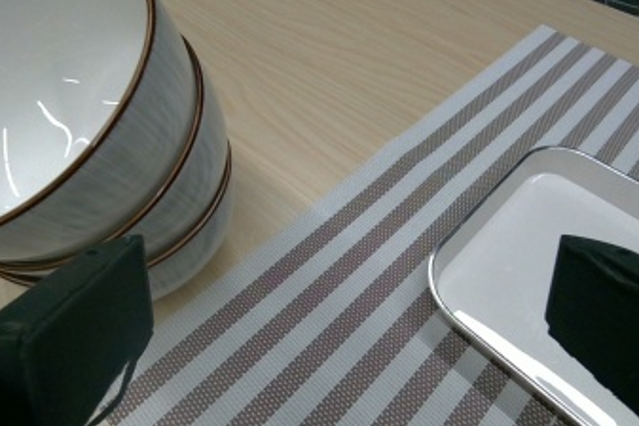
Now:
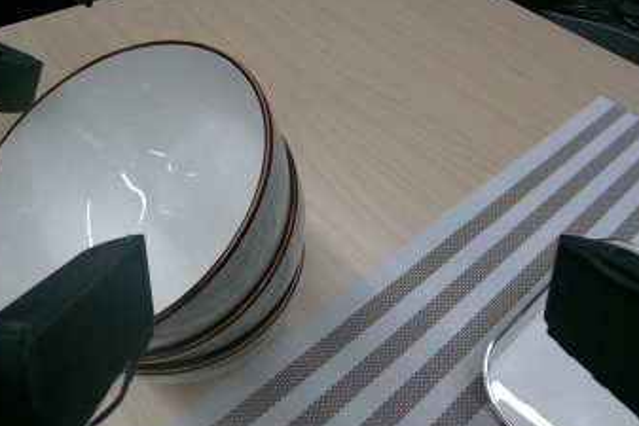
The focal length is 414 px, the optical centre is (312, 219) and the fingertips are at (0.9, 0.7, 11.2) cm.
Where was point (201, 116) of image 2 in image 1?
[114, 38]
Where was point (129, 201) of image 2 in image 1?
[52, 136]
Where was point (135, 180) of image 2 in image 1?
[53, 112]
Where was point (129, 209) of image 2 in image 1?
[54, 144]
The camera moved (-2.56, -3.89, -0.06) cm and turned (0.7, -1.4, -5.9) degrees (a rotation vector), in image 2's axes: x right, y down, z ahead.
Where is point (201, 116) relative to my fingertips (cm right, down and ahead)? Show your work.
Match in image 1: (114, 38)
Lens distortion: small
Corrected for the turn = (114, 38) rotated by (-0.7, 1.4, 5.9) degrees = (146, 27)
Parallax in y = 27 − 116 = -89 px
Pixels from centre = 27 − 219 = -192 px
Depth = (focal length × move down − pixels from centre × move ahead) / parallax = (414 × (-3.89) − (-192) × (-0.06)) / (-89) = (-1610.46 − 11.52) / (-89) = -1621.98 / (-89) = 18.2 cm
Right of the camera = (x − centre x) × depth / focal length = (201 − 312) × 18.2 / 414 = -4.9 cm
Down from the camera = (y − centre y) × depth / focal length = (116 − 219) × 18.2 / 414 = -4.5 cm
Offset = (right, down, depth) − fingertips = (-4.9, -4.5, 18.2) − (0.9, 0.7, 11.2) = (-5.8, -5.2, 7.0) cm
Between the fingers? no
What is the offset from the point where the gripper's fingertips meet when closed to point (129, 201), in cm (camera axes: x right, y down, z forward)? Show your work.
Match in image 1: (52, 136)
Lens distortion: small
Corrected for the turn = (52, 136) rotated by (-0.7, 1.4, 5.9) degrees = (76, 117)
Parallax in y = 117 − 201 = -84 px
Pixels from centre = 117 − 219 = -102 px
Depth = (focal length × move down − pixels from centre × move ahead) / parallax = (414 × (-3.89) − (-102) × (-0.06)) / (-84) = (-1610.46 − 6.12) / (-84) = -1616.58 / (-84) = 19.2 cm
Right of the camera = (x − centre x) × depth / focal length = (129 − 312) × 19.2 / 414 = -8.5 cm
Down from the camera = (y − centre y) × depth / focal length = (201 − 219) × 19.2 / 414 = -0.8 cm
Offset = (right, down, depth) − fingertips = (-8.5, -0.8, 19.2) − (0.9, 0.7, 11.2) = (-9.4, -1.5, 8.0) cm
Between the fingers? no
